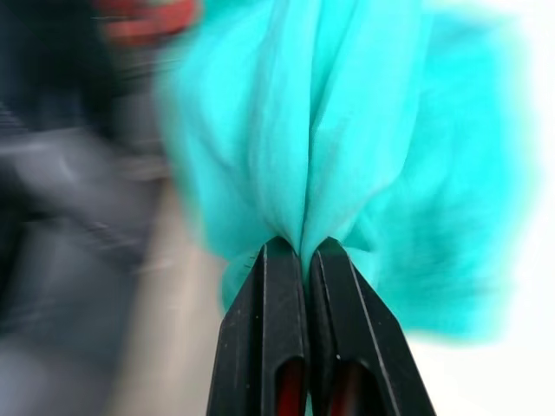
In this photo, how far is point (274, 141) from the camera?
0.285 ft

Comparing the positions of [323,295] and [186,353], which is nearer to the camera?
[323,295]

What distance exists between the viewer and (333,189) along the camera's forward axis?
84 mm

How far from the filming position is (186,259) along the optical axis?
0.213 metres

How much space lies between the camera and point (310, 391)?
0.065m

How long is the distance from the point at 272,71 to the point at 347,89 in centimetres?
2.1

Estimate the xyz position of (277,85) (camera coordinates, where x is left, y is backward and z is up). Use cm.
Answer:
(0.0, -9.0, 3.2)

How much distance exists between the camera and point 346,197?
8.5cm

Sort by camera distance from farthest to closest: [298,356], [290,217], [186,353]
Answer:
[186,353]
[290,217]
[298,356]

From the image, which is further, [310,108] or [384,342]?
[310,108]

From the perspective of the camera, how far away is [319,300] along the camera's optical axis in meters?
0.069

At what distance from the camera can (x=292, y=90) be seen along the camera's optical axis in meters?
0.088

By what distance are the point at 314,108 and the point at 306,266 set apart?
0.139ft

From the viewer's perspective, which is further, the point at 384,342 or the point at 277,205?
the point at 277,205

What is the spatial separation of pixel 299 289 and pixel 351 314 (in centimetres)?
1.1

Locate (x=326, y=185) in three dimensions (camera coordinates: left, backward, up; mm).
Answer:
(-12, -84, 5)

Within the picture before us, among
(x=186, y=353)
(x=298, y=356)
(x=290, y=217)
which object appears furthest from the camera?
(x=186, y=353)

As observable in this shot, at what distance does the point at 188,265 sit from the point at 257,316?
15.7cm

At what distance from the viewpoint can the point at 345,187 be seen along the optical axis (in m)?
0.085

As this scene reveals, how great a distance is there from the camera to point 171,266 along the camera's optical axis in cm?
21.1

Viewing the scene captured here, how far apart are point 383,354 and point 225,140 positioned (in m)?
0.082

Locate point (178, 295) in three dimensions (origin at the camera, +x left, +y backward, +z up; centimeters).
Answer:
(5.9, -20.0, -5.4)

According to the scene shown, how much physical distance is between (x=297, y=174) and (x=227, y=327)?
0.126 ft
